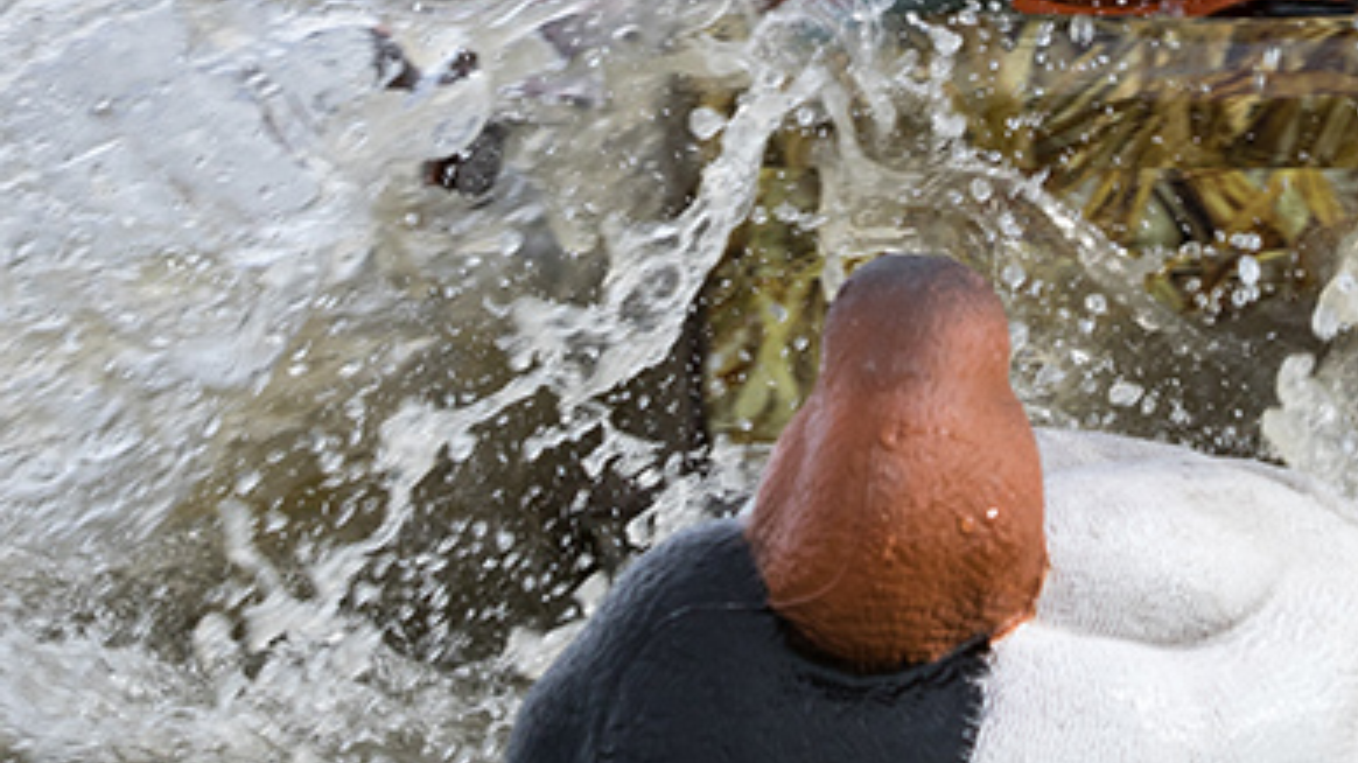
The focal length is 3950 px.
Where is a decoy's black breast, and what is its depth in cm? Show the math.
Pixel: (726, 715)
Endpoints: (519, 715), (981, 712)
Apparent span = √((981 − 519)² + (715 − 712)²) = 462 px
Actual span ≈ 14.6 cm
Depth = focal length × actual span / apparent span = 3950 × 14.6 / 462 = 124.8 cm
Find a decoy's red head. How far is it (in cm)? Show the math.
Pixel: (904, 477)
Endpoints: (880, 673), (932, 260)
Apparent span = √((932 − 880)² + (673 − 260)²) = 416 px
Actual span ≈ 13.1 cm
Depth = focal length × actual span / apparent span = 3950 × 13.1 / 416 = 124.4 cm
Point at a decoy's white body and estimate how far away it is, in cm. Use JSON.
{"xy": [1020, 628], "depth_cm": 125.9}
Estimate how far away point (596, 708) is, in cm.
126.5
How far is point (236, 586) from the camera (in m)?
1.66
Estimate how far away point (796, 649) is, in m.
1.25
